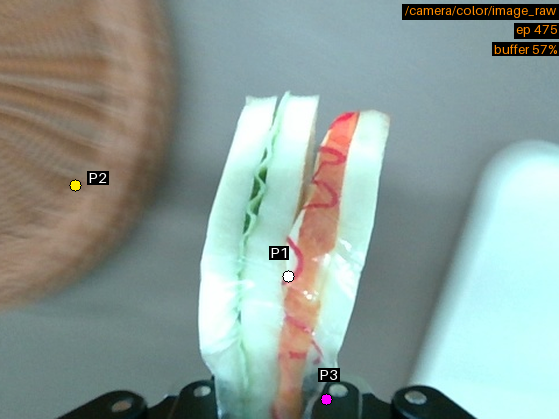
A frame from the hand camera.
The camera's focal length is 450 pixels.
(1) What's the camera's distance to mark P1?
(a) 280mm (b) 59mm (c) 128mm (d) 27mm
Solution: c
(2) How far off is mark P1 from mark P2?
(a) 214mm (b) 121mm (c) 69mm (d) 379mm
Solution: a
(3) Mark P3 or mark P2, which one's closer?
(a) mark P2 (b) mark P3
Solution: b
